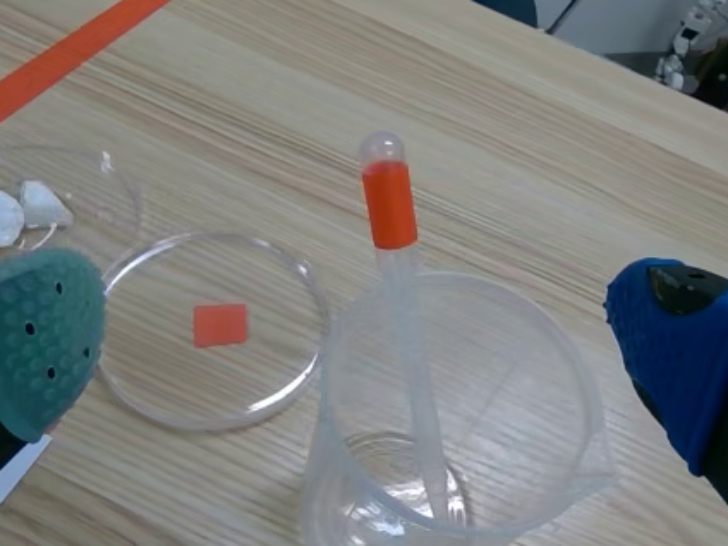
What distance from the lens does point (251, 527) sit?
0.774ft

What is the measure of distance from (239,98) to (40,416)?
0.291m

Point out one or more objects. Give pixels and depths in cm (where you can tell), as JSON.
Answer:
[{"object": "clear beaker", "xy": [454, 442]}, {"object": "pipette", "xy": [390, 208], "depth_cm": 17.2}]

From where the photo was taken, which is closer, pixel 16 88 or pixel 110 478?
pixel 110 478

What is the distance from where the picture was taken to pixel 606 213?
371 millimetres

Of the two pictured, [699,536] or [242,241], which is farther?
[242,241]

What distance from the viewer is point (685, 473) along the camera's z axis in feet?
0.915

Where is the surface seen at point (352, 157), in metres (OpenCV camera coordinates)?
(-0.005, -0.061, 0.358)

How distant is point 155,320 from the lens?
27.7 cm

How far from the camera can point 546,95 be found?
1.414 feet

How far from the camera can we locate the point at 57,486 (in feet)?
0.763

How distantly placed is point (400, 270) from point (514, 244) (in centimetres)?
17.5

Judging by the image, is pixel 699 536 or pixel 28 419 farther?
pixel 699 536

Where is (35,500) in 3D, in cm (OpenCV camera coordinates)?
(-10.7, 7.5, 22.9)

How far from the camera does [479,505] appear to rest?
25.3cm

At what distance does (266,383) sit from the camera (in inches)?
10.59

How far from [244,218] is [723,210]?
28.8 centimetres

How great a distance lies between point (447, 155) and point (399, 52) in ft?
0.307
